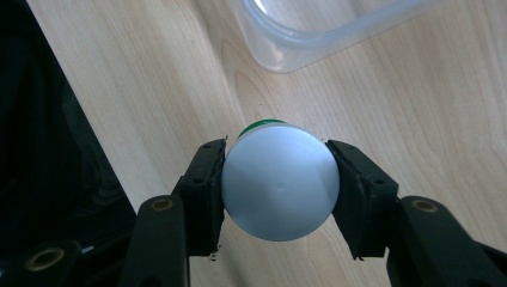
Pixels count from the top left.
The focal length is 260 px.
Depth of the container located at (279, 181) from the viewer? 84 mm.
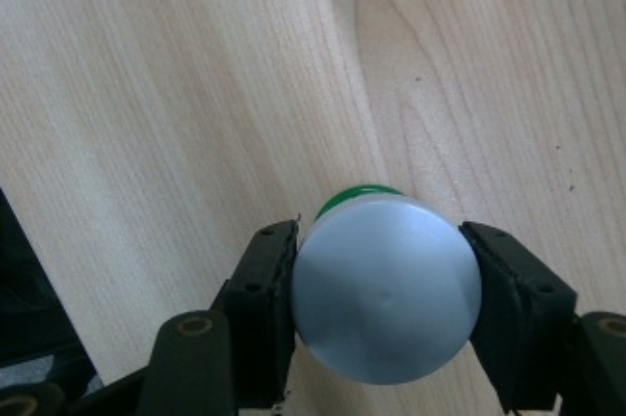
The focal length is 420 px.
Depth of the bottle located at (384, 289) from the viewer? 83 mm.
